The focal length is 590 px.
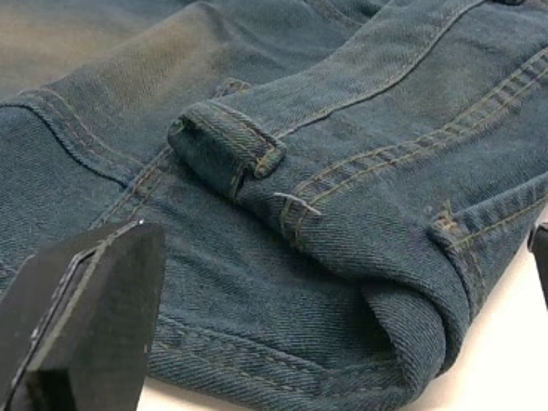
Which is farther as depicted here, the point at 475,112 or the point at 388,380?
the point at 475,112

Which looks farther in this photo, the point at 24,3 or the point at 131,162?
the point at 24,3

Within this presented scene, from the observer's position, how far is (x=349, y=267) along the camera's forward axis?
171 millimetres

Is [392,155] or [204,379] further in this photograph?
[392,155]

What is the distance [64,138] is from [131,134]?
26 millimetres

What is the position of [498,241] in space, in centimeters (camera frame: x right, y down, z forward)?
(7.7, 1.2, 19.6)

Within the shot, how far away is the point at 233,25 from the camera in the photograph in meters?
0.33

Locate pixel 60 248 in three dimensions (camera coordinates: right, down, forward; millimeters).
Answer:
(-28, 6, 78)

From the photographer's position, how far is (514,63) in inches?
10.63

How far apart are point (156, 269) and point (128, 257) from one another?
0.01 metres

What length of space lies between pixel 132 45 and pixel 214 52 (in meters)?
0.04

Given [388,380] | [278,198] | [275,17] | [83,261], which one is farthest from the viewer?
[275,17]

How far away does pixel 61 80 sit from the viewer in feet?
0.87

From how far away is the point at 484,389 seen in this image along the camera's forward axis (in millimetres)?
162

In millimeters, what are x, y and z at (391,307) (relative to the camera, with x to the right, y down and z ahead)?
(32, 28, 159)

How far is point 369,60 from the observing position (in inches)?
10.70

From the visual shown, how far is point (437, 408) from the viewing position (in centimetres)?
15.7

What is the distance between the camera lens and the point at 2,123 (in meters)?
0.24

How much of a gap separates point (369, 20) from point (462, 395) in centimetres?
23.8

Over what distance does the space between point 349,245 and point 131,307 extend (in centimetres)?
10.8

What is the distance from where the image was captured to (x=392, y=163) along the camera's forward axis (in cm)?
21.2

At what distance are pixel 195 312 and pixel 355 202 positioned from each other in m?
0.06

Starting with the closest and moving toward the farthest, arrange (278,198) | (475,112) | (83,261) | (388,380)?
(83,261)
(388,380)
(278,198)
(475,112)
